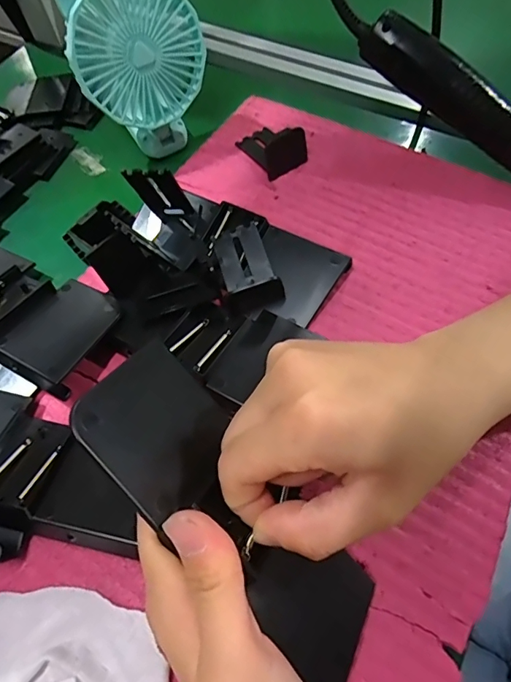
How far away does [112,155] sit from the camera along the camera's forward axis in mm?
407

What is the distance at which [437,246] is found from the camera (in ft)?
1.088

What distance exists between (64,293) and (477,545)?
0.301 metres

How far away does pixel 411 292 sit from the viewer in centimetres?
31.6

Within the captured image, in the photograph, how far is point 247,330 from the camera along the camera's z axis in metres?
0.298

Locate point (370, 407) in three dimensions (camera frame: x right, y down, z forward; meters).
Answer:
(0.040, 0.023, 0.155)

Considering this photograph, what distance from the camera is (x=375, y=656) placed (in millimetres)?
222

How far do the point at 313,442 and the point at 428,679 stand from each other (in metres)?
0.159

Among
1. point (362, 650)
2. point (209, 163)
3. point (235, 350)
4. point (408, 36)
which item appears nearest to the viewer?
point (362, 650)

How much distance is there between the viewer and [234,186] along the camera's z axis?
37.1cm

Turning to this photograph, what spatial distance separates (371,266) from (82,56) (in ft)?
0.831

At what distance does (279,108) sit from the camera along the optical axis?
1.340ft

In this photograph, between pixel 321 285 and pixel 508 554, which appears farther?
pixel 508 554

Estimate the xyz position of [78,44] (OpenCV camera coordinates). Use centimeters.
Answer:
(-12.3, -20.6, 31.0)

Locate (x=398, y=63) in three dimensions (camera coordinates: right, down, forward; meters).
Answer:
(0.105, -0.205, 0.330)

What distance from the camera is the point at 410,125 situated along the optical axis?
399mm

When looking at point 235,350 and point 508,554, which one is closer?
point 235,350

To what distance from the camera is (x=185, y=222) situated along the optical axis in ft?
1.105

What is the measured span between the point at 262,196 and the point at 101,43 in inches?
6.09

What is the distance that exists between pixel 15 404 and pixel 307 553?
0.209 metres

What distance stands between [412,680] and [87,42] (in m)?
0.430

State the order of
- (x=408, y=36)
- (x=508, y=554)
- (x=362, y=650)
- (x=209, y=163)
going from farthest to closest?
1. (x=508, y=554)
2. (x=209, y=163)
3. (x=408, y=36)
4. (x=362, y=650)

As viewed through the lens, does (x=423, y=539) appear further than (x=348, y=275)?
No
